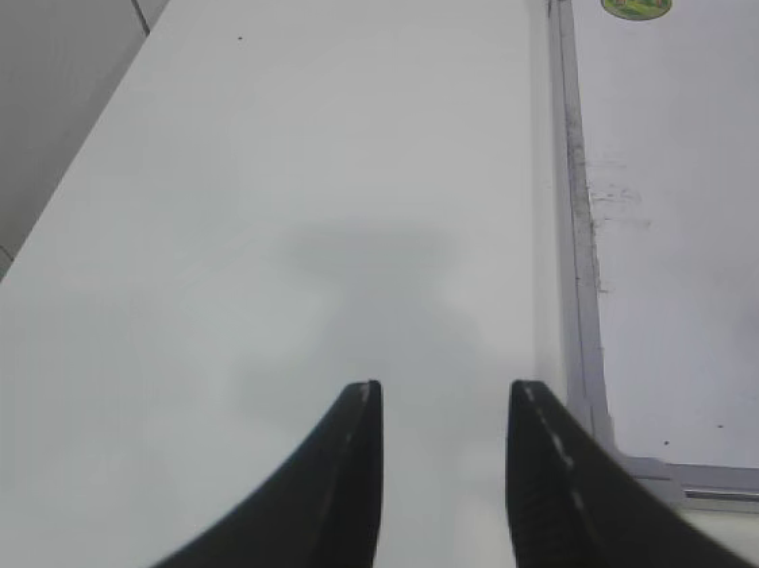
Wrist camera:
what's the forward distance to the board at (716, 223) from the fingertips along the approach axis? 275 mm
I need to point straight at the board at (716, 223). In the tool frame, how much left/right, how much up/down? 162 mm right / 48 mm down
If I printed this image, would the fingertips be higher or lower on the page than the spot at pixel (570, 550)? higher
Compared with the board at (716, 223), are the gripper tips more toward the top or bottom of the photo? bottom
